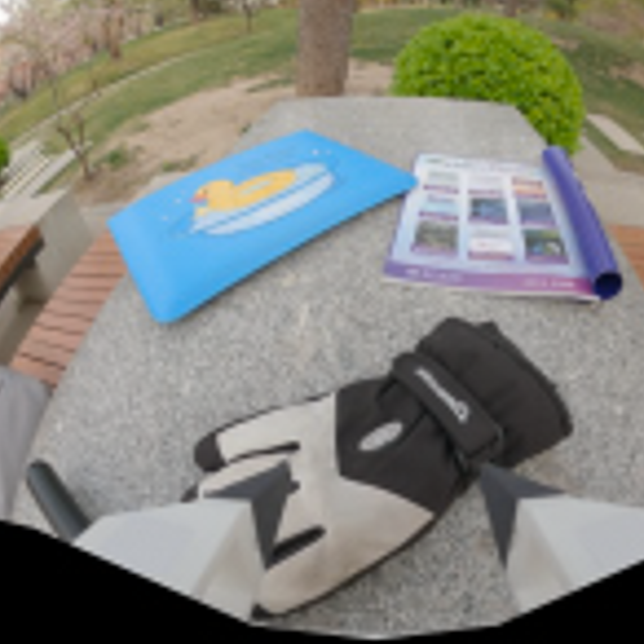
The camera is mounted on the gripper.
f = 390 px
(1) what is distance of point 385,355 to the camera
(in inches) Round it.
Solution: 11 inches
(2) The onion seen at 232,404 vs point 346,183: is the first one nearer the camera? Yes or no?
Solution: no onion in view
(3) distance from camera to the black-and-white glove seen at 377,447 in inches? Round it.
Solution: 8 inches
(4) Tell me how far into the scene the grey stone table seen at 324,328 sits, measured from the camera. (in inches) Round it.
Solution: 12 inches
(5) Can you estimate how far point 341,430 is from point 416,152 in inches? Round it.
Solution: 19 inches
